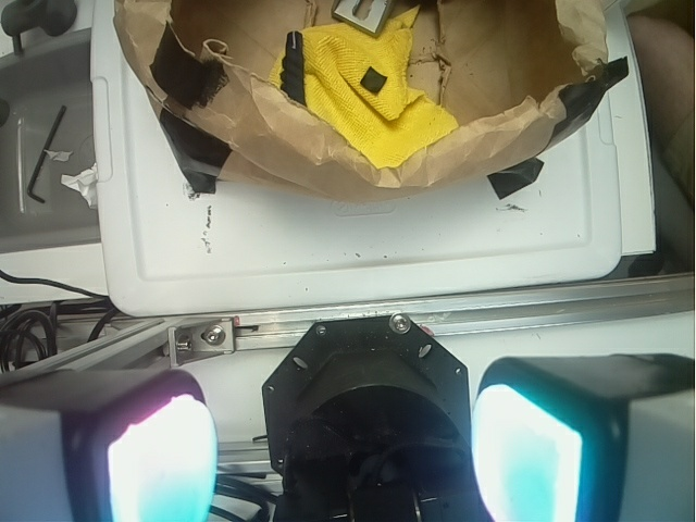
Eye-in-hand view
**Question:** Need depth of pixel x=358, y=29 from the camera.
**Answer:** 27.7cm.

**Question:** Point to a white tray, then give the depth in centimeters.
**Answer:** x=359, y=245, 27.2cm

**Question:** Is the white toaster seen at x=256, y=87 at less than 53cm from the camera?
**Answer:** No white toaster in this image.

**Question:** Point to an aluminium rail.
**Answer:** x=458, y=311

